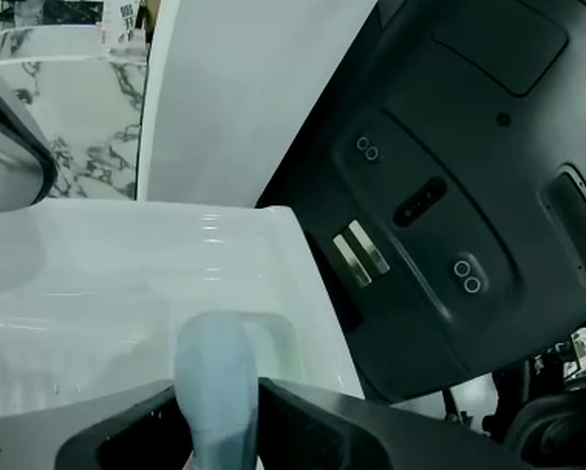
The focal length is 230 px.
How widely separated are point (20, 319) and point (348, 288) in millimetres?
438

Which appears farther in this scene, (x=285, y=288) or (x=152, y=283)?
(x=285, y=288)

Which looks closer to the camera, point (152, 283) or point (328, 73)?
point (152, 283)

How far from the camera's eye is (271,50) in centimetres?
27.6

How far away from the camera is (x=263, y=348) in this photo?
0.141 m

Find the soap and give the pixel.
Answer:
(217, 410)

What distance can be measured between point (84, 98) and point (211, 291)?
451 mm

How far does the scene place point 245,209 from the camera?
0.205 meters

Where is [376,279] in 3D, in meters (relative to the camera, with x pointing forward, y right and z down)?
(0.385, 0.138, 0.069)

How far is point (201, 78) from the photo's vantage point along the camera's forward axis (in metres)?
0.262

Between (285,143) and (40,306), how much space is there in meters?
0.419

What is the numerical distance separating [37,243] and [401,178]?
419 mm

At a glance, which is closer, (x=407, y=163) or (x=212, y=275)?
(x=212, y=275)

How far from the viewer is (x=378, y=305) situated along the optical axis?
1.267ft

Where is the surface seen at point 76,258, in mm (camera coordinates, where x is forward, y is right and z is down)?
(113, -142, 12)

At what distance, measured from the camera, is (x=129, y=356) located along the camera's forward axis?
105mm

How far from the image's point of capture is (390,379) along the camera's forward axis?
0.389m

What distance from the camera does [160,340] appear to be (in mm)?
119
